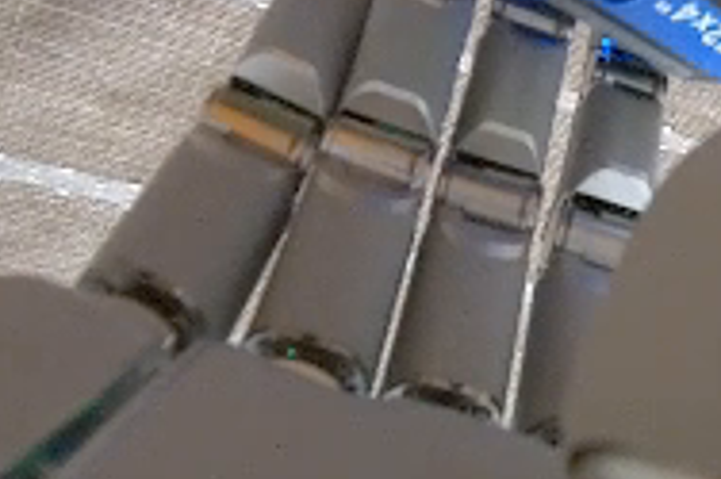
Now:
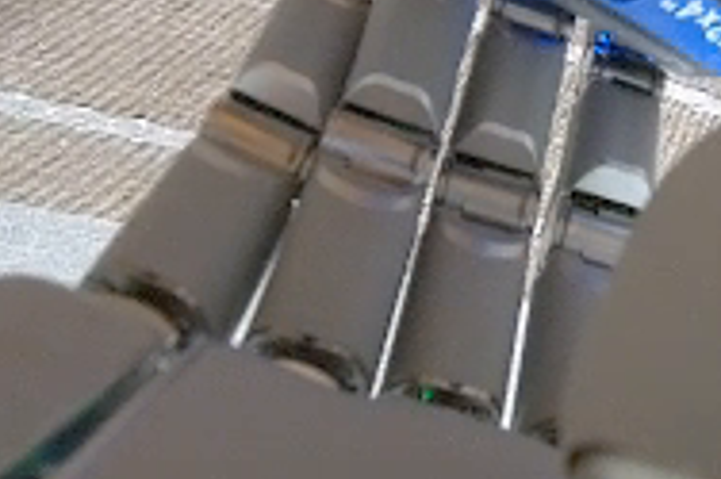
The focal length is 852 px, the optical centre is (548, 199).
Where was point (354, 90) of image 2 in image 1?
moved
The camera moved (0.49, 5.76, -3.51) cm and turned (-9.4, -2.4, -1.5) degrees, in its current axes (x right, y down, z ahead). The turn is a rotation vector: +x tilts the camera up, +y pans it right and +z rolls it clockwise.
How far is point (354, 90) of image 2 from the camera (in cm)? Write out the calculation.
Same point in image 1: it moved, so can't triangulate
Estimated depth ≈ 11.0 cm
